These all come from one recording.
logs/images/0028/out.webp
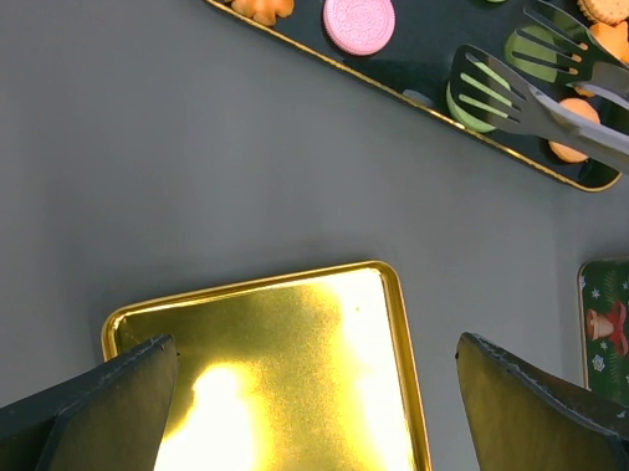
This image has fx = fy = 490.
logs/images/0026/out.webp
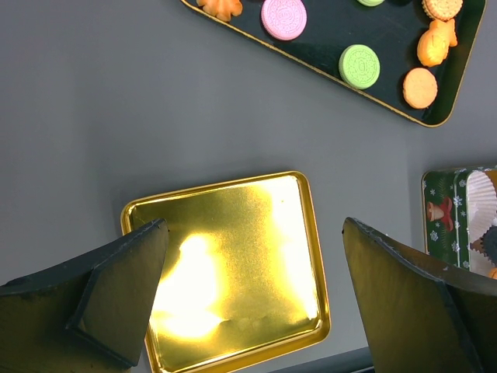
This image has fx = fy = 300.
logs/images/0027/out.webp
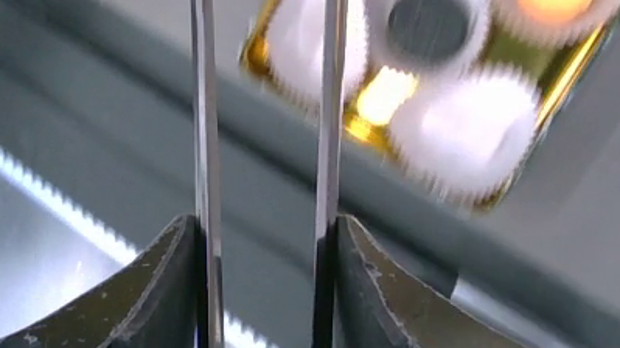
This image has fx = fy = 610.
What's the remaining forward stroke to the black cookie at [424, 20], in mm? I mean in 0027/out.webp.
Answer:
198 mm
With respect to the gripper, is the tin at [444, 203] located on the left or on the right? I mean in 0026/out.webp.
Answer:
right
